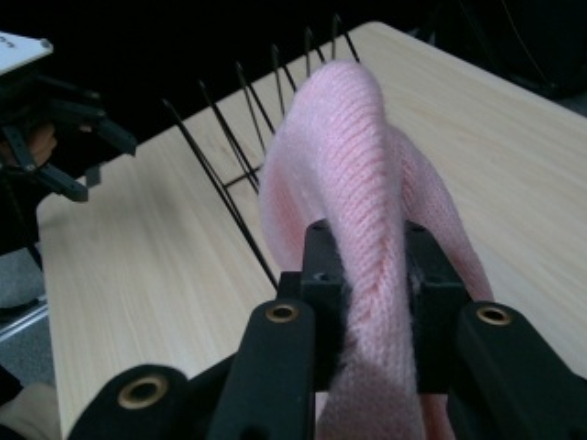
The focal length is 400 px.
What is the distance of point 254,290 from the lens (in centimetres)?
39.6

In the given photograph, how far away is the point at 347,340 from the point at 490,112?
471 mm

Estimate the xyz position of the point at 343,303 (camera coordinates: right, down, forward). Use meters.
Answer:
(0.010, 0.017, 0.079)

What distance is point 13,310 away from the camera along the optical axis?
53.12 inches

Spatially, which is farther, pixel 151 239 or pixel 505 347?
pixel 151 239

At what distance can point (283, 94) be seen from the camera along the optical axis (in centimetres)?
59.9

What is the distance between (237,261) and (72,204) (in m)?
0.290

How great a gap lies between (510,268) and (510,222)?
51 mm

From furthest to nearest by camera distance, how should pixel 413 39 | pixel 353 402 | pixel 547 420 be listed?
pixel 413 39 > pixel 353 402 > pixel 547 420

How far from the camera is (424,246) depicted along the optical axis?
0.089 meters

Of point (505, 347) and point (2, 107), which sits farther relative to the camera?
point (2, 107)

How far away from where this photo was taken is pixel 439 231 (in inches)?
4.42

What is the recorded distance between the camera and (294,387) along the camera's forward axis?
0.176ft

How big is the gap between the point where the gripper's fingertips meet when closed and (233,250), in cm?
33.5

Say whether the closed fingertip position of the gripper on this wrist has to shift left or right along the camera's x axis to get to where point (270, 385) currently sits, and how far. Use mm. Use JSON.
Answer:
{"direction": "left", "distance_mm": 21}

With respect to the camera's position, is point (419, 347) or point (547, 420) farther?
point (419, 347)

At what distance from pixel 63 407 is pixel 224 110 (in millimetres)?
424

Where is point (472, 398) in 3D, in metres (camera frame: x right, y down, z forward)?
(0.030, 0.030, 0.065)

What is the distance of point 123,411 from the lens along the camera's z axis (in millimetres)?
53

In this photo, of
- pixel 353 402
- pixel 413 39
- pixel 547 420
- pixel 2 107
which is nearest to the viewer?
pixel 547 420

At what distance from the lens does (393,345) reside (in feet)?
0.240

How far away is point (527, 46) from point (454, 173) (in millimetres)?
1248

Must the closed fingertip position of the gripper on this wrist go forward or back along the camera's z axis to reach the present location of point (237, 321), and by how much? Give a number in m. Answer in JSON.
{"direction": "forward", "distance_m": 0.267}

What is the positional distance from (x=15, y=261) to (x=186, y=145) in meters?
1.326

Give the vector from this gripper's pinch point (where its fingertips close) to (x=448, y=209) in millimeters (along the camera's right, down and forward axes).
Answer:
(29, -10, 6)

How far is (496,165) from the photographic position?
40.8 cm

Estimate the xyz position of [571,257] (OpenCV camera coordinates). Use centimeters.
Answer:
(24.0, 3.3, 32.5)
